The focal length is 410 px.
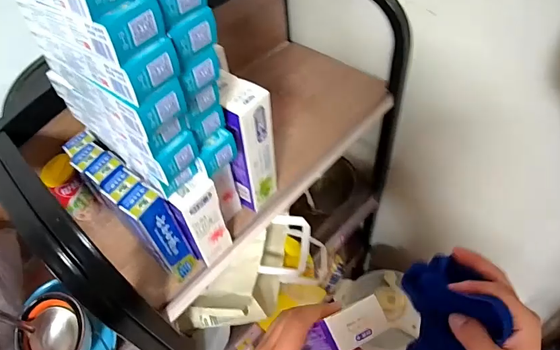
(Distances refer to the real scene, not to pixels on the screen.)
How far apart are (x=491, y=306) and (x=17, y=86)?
76.3cm

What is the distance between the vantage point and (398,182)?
1092 mm

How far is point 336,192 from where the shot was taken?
115.2 centimetres

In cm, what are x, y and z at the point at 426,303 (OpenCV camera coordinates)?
(12.3, 10.4, 31.6)

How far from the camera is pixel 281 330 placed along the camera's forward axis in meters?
0.358

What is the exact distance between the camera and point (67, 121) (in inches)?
23.76

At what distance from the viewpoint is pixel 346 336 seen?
320 millimetres

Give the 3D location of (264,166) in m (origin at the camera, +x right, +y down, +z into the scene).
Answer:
(-0.023, -0.013, 0.616)

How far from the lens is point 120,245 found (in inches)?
26.28

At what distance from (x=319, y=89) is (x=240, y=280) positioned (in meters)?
0.425

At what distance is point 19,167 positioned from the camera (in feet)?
1.574

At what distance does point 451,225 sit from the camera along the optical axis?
3.674 ft

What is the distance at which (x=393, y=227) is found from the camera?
1272 mm

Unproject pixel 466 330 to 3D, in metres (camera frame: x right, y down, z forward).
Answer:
(0.152, 0.120, 0.291)
